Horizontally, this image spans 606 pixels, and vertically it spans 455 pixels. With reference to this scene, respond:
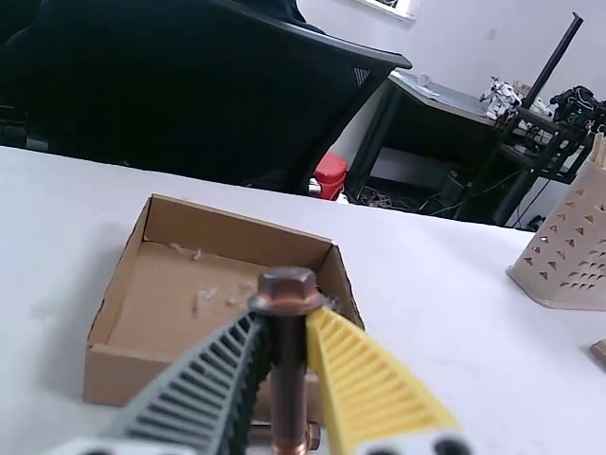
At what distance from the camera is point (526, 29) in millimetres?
2054

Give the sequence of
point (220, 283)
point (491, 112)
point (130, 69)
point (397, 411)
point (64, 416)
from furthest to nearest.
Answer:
point (491, 112)
point (130, 69)
point (220, 283)
point (64, 416)
point (397, 411)

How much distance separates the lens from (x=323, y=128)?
706 millimetres

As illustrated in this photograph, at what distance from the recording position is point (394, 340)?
0.363 m

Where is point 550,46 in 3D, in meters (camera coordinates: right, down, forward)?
(1.215, -0.884, 2.099)

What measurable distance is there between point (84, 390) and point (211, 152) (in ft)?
1.574

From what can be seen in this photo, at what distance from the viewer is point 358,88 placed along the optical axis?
2.164ft

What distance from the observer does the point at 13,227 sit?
334 millimetres

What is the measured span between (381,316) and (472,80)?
80.64 inches

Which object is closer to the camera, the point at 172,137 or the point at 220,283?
the point at 220,283

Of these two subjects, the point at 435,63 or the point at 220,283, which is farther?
the point at 435,63

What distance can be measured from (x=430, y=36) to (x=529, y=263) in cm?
177.6

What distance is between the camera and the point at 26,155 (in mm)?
426

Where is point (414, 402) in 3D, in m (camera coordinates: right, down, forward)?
(0.022, 0.035, 0.087)

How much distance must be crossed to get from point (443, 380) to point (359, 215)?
0.267 metres

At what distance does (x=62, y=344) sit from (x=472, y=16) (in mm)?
2231

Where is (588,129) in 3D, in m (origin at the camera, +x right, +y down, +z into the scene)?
(0.960, -0.329, 1.440)

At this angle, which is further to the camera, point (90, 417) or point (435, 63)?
point (435, 63)

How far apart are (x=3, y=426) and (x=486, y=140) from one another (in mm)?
2241

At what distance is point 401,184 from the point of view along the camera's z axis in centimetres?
225.6

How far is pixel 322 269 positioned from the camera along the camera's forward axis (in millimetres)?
385

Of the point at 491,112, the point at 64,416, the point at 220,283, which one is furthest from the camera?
the point at 491,112

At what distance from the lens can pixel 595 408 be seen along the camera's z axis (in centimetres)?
37.2
